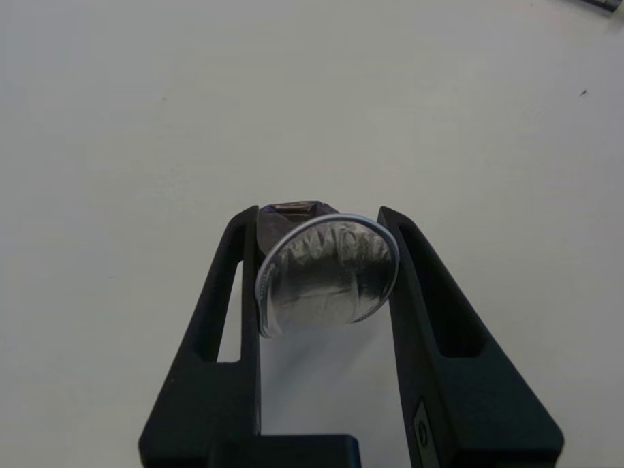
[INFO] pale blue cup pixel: No pale blue cup visible
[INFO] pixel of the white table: x=52, y=163
